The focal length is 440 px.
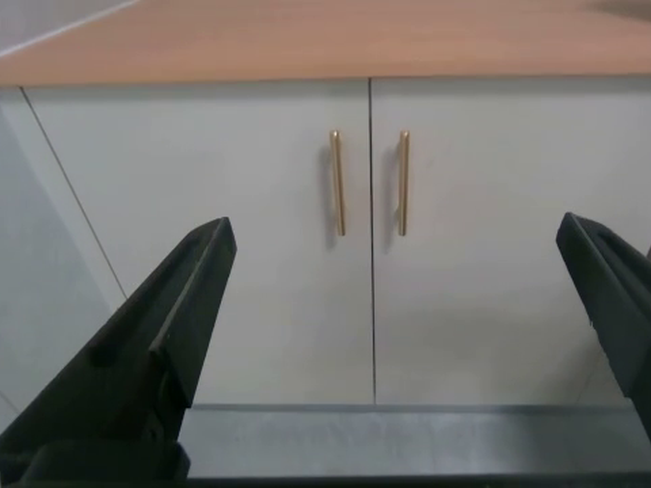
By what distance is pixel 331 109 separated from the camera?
0.493m

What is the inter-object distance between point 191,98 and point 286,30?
0.189 metres

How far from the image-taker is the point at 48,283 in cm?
60.4

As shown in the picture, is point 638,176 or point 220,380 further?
point 220,380

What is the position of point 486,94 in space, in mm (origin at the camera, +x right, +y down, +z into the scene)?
(175, -164, 466)

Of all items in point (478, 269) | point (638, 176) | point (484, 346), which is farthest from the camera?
point (484, 346)

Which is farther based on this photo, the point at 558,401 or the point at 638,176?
the point at 558,401

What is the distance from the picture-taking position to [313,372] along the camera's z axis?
0.787 m

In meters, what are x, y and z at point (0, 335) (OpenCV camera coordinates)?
(-0.379, 0.107, 0.536)

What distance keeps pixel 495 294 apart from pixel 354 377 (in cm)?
30.3

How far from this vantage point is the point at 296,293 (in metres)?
0.672

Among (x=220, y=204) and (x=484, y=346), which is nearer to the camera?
(x=220, y=204)

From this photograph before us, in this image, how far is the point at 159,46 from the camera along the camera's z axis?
545mm

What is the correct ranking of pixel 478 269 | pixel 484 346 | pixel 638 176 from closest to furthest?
pixel 638 176 → pixel 478 269 → pixel 484 346

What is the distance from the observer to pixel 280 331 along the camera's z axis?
2.381 ft

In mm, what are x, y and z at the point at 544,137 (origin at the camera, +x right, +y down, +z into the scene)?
(255, -124, 489)

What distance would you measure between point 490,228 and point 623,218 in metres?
0.175

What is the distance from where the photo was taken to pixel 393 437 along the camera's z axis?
35.01 inches

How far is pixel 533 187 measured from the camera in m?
0.529

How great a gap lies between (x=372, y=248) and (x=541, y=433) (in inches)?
23.54

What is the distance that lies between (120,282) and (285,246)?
26.9 cm

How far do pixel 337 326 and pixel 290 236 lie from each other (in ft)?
0.620

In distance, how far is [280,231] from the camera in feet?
1.980
